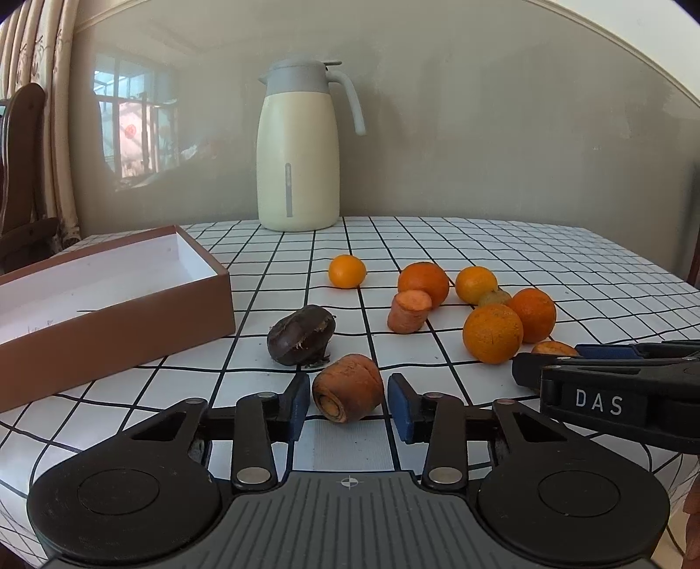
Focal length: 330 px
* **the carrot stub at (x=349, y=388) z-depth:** 14.3 cm.
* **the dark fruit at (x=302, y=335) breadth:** 3.5 cm.
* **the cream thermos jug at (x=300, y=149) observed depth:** 42.9 cm.
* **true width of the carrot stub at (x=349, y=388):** 3.3 cm.
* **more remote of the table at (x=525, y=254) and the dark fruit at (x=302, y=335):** The table.
